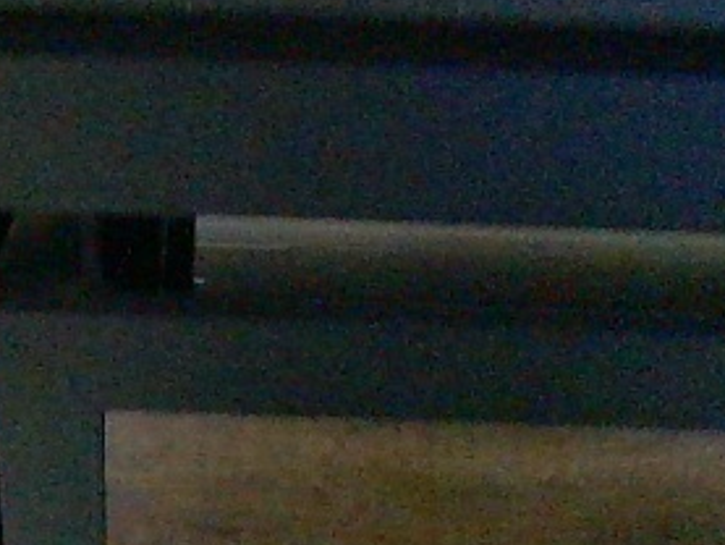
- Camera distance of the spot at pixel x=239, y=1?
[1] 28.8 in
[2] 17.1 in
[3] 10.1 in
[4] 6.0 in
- 4
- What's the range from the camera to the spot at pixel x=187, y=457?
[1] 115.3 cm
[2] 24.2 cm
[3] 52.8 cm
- 2
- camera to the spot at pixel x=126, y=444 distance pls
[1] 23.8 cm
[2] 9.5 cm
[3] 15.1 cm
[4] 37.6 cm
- 1
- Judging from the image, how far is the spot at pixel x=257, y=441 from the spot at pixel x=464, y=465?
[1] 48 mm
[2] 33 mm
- 1
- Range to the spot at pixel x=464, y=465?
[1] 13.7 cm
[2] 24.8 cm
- 2
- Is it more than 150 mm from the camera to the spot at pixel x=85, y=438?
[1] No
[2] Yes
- 2
